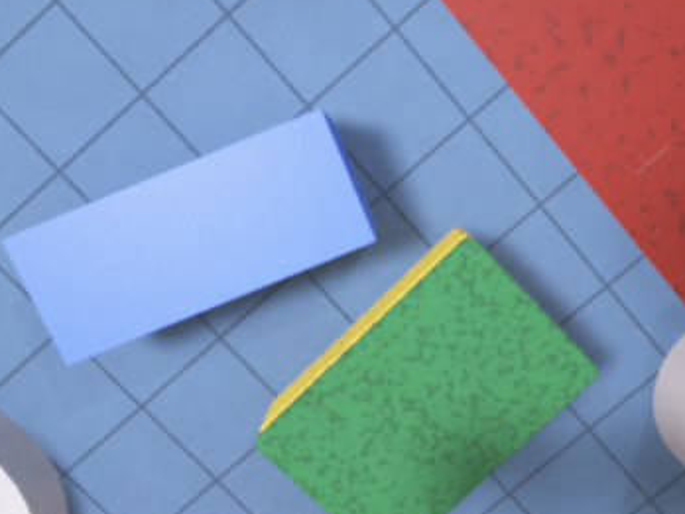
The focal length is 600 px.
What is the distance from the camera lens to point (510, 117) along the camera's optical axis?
24.0 centimetres

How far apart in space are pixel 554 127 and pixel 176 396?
0.641ft

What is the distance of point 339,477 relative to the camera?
229mm

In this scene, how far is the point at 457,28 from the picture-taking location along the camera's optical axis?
23.6 centimetres

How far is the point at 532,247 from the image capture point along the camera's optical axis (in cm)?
24.8

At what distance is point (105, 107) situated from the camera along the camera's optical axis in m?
0.250

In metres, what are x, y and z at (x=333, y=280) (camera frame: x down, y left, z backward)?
(0.010, 0.003, -0.255)

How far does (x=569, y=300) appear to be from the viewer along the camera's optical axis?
0.250 m

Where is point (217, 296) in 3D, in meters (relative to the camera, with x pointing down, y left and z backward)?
(0.013, 0.042, -0.209)

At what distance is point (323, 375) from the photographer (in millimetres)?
224

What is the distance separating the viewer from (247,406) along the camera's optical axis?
10.47 inches
